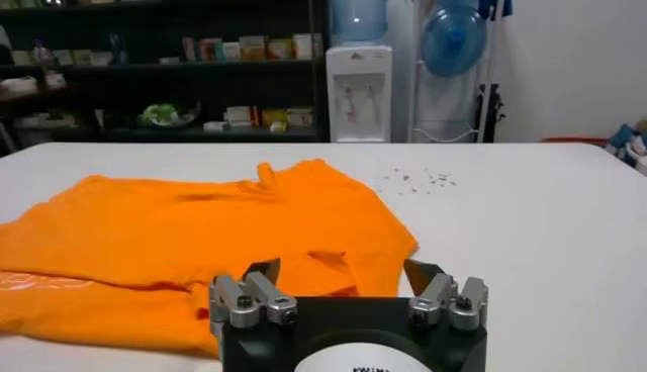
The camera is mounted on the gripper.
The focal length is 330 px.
* **depth of pixel (449, 26) (m):** 1.34
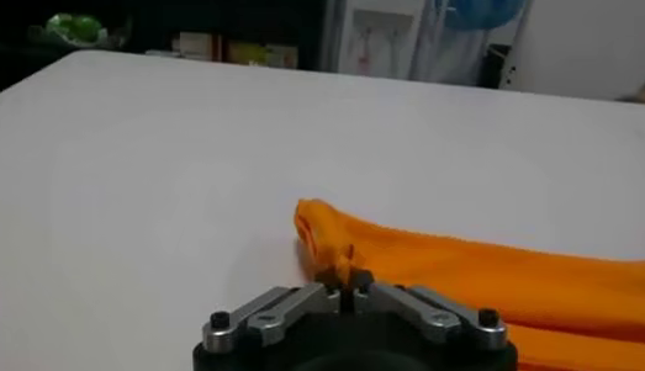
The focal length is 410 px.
* **depth of pixel (213, 234) (m):** 0.28
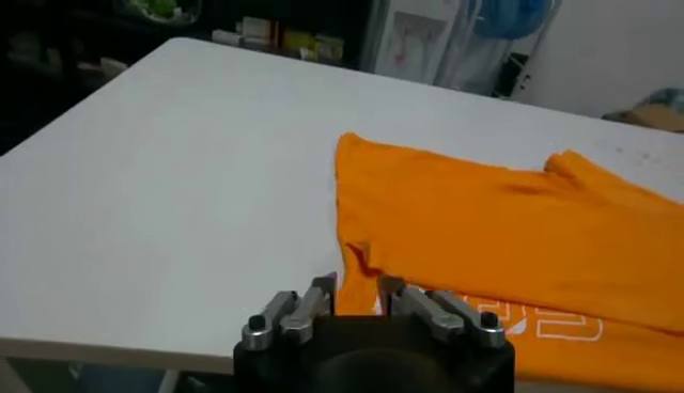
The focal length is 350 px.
* **depth of pixel (250, 240) (m):** 0.30
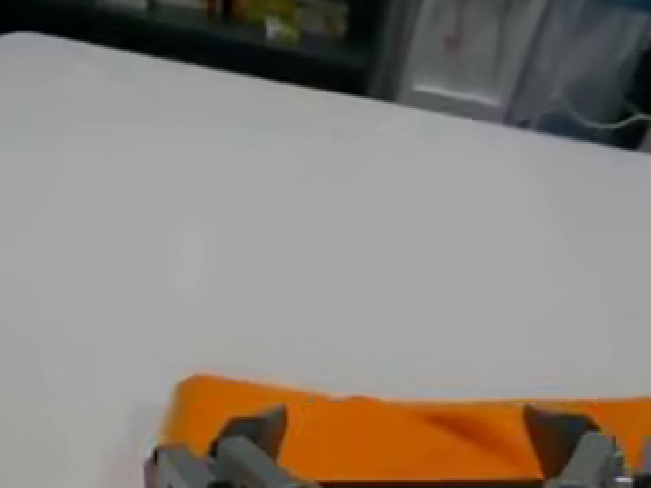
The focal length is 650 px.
* **depth of pixel (530, 109) (m):** 1.96
